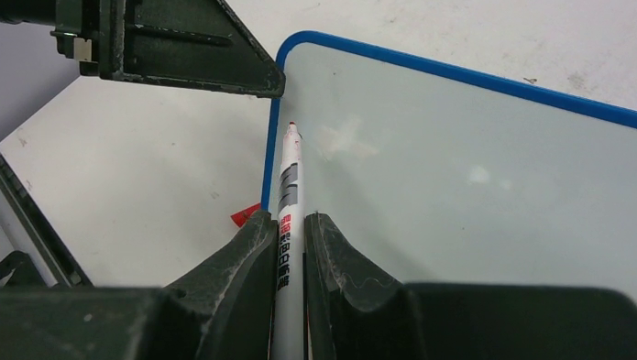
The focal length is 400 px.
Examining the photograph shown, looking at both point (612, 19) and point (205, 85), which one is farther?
point (612, 19)

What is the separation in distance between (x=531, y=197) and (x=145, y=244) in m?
0.330

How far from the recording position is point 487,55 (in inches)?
16.09

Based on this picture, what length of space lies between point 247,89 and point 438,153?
0.100 m

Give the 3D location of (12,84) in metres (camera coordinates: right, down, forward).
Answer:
(-0.382, -0.119, 0.469)

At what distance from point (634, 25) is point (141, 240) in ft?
1.719

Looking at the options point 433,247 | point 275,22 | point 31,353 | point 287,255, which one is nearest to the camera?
point 31,353

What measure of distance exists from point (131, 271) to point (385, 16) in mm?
384

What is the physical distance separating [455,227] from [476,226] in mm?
11

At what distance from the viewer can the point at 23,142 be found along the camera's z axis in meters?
0.466

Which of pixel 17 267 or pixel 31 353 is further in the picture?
pixel 17 267

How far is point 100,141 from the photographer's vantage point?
0.445m

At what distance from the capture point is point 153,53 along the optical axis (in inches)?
7.01

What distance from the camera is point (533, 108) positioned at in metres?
0.168

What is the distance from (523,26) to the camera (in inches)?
16.49

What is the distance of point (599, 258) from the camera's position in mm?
178

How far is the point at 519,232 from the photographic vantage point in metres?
0.193

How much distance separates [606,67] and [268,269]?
0.418 meters

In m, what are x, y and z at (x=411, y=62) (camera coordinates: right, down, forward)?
(0.043, -0.054, 0.183)

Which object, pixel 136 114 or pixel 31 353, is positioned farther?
pixel 136 114

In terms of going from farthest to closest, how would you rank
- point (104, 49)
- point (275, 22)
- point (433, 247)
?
point (275, 22) → point (433, 247) → point (104, 49)

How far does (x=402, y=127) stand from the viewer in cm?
20.0

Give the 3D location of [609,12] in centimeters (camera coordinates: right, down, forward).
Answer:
(29.4, -16.9, 40.8)
